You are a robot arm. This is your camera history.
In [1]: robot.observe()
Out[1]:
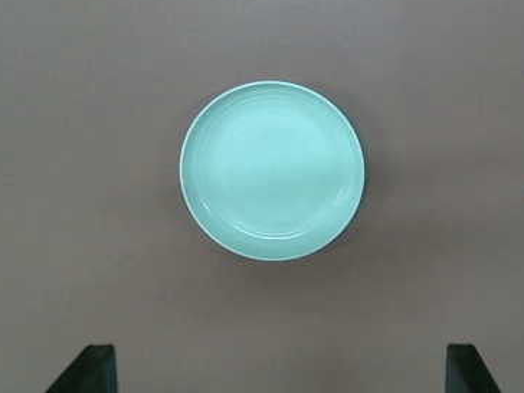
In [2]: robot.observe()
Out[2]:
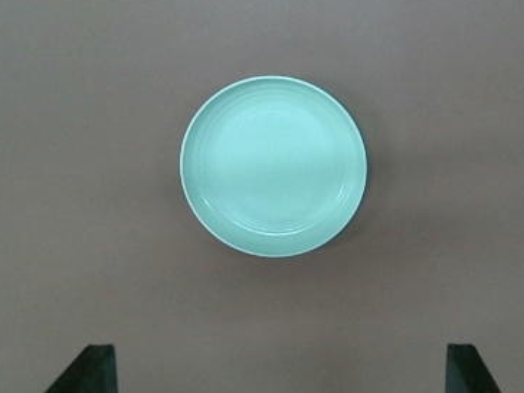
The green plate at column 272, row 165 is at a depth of 0.61 metres.
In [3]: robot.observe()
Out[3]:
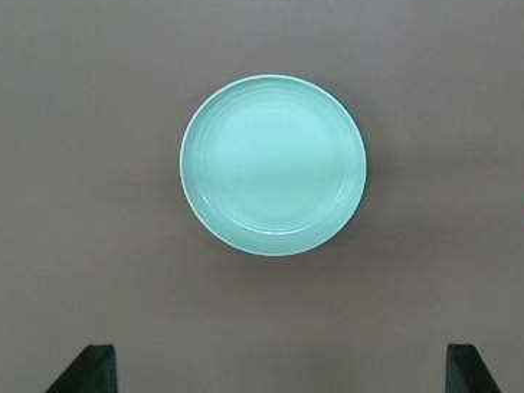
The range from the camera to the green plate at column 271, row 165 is 0.61 metres.
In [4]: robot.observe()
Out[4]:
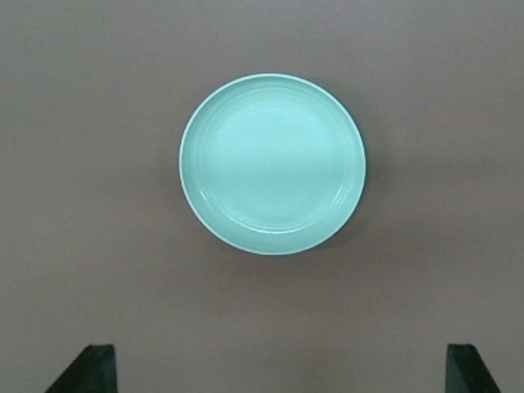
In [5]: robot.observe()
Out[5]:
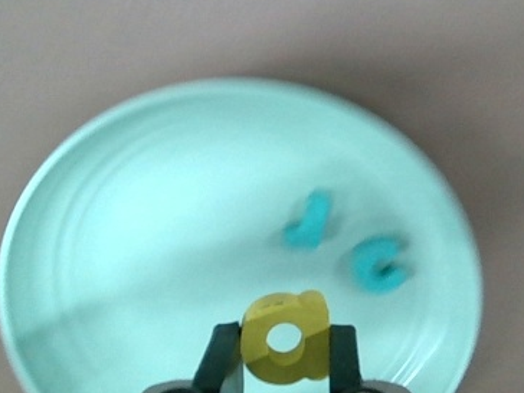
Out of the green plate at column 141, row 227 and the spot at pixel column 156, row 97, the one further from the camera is the green plate at column 141, row 227.
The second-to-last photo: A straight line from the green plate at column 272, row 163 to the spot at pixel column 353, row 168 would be 0.09 metres long.
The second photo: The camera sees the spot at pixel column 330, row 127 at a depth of 0.59 metres.
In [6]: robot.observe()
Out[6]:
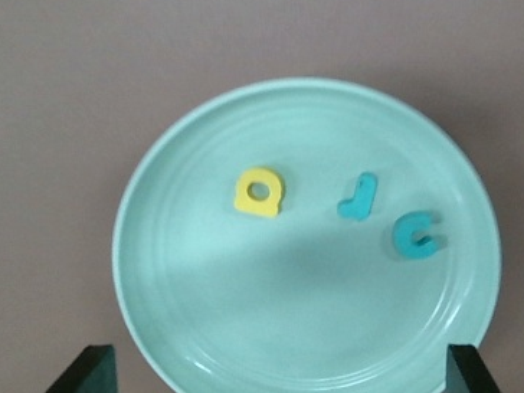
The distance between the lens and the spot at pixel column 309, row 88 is 0.27 metres.
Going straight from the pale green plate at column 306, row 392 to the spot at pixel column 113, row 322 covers 0.12 metres.
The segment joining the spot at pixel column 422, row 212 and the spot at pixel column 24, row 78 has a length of 0.22 metres.
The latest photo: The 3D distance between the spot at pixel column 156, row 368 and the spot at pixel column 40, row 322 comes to 0.08 metres.
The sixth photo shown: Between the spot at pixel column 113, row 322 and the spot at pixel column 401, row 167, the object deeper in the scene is the spot at pixel column 113, row 322.
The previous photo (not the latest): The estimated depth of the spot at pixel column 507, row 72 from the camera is 0.22 metres.
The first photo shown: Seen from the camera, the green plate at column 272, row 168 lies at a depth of 0.62 metres.
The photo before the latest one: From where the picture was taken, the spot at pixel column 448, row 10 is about 0.21 metres away.
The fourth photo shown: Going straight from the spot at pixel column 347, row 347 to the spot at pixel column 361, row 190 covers 0.19 metres.
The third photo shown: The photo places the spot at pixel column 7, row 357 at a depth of 0.72 metres.
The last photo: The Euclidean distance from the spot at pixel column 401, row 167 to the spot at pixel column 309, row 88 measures 0.06 metres.
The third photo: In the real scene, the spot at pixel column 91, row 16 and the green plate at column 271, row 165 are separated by 0.25 metres, point to point.
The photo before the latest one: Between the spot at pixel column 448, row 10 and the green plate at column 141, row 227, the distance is 0.16 metres.
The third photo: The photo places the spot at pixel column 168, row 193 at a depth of 0.64 metres.
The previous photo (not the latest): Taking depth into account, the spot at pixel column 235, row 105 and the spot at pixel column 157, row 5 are 0.05 metres apart.
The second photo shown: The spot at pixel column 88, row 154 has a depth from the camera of 0.64 metres.
